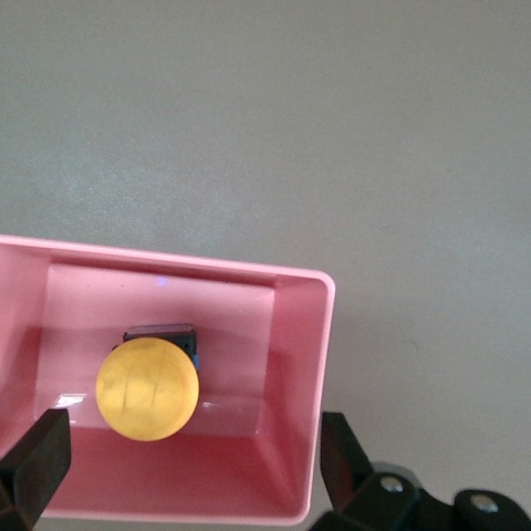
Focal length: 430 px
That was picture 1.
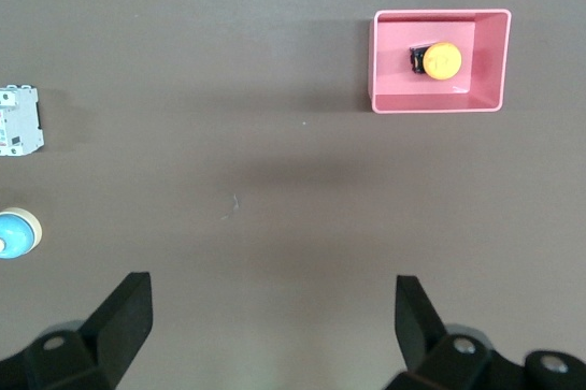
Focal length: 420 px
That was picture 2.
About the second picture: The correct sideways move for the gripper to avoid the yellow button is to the left.
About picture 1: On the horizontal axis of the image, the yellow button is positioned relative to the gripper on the left.
